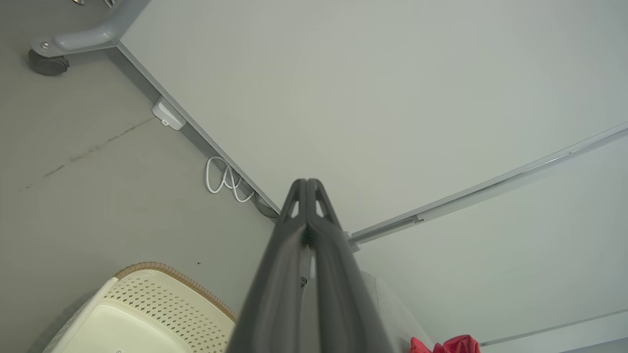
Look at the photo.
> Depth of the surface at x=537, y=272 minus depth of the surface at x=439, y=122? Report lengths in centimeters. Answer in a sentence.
The distance from the camera to the surface at x=537, y=272 exceeds that to the surface at x=439, y=122 by 31cm.
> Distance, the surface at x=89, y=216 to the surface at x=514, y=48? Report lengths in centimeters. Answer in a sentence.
distance from the surface at x=89, y=216 to the surface at x=514, y=48 is roughly 101cm
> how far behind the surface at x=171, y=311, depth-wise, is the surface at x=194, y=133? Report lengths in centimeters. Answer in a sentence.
Compared with the surface at x=171, y=311, the surface at x=194, y=133 is farther from the lens by 36cm.
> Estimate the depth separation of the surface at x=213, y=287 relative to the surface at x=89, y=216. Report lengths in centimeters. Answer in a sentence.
The extra depth of the surface at x=213, y=287 over the surface at x=89, y=216 is 16cm.
